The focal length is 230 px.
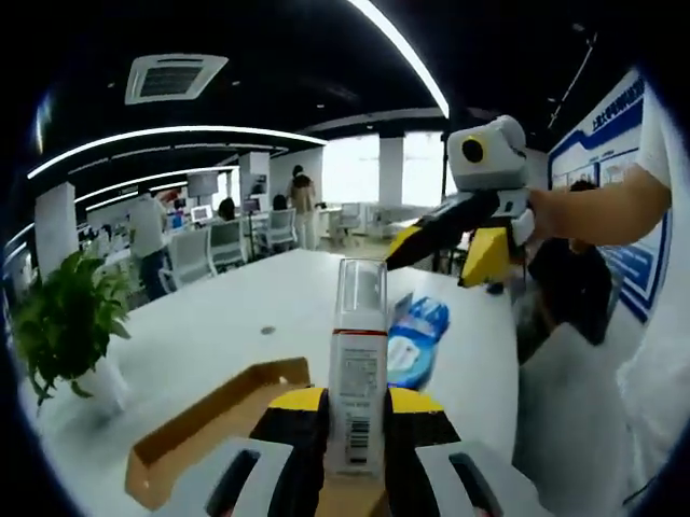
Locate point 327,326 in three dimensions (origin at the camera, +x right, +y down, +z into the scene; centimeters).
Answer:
(-7.8, 12.3, 59.1)

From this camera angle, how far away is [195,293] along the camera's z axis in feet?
2.497

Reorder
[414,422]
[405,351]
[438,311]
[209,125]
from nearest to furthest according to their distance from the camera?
[414,422], [405,351], [438,311], [209,125]

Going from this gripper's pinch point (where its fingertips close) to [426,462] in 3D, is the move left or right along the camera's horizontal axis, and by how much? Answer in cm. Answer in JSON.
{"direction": "right", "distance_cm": 2.3}

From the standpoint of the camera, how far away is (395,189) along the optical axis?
16.290 ft

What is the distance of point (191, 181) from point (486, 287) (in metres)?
3.481

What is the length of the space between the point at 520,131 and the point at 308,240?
3.946m

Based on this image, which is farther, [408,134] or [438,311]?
[408,134]

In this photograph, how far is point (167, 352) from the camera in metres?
0.420

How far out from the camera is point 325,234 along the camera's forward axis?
5036 mm

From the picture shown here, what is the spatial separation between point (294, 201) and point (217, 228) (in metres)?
1.608

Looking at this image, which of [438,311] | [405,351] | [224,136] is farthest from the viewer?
[224,136]

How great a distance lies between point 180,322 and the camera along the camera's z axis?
0.559 metres

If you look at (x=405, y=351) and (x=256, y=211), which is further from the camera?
(x=256, y=211)

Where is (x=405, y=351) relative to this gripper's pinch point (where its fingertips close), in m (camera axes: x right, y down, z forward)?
(0.102, 0.093, 0.312)

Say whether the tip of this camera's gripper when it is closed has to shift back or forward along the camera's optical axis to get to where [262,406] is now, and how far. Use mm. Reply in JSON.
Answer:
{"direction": "forward", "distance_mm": 187}

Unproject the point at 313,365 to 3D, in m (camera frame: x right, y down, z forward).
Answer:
(-0.092, 0.181, 0.452)

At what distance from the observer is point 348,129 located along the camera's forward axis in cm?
478.6

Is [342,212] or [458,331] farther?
[342,212]

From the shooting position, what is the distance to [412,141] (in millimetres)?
4455

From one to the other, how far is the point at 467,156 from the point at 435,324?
0.435 m

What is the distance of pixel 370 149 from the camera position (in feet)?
16.187

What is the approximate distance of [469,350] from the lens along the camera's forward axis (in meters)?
0.483

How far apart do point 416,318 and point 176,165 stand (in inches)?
289.13

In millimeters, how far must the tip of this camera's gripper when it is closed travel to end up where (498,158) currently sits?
206

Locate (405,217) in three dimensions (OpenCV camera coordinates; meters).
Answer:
(1.103, -1.413, 4.882)

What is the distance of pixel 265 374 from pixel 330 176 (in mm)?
5973
